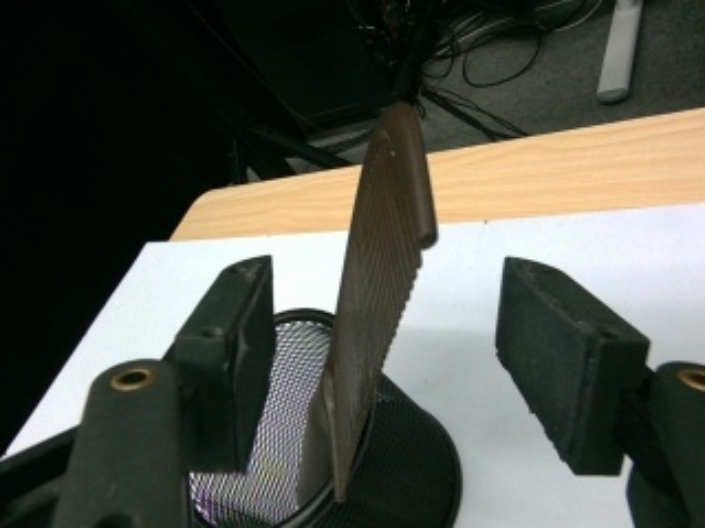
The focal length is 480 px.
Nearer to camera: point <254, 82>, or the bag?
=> Not in the image
